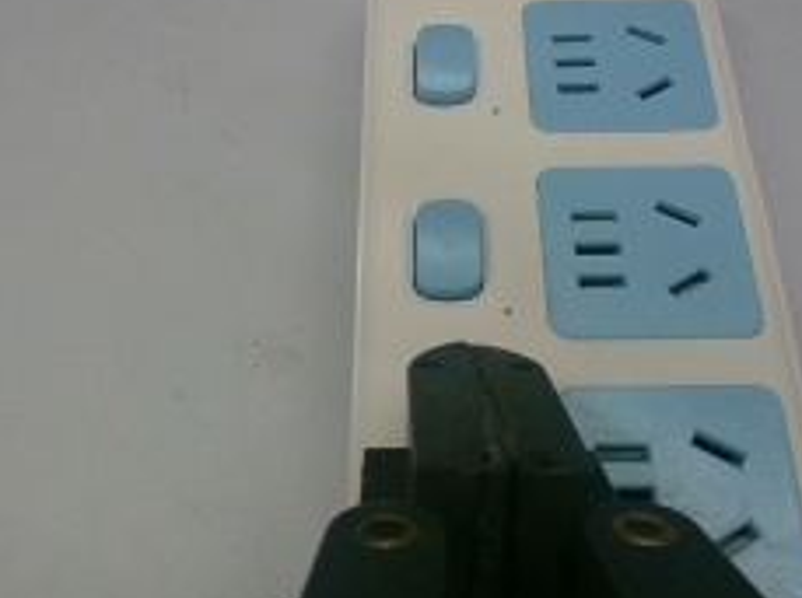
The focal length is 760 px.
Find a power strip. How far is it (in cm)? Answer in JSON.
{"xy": [565, 225], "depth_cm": 12.9}
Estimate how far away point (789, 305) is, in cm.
15.5
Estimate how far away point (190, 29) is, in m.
0.197
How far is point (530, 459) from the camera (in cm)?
7.5
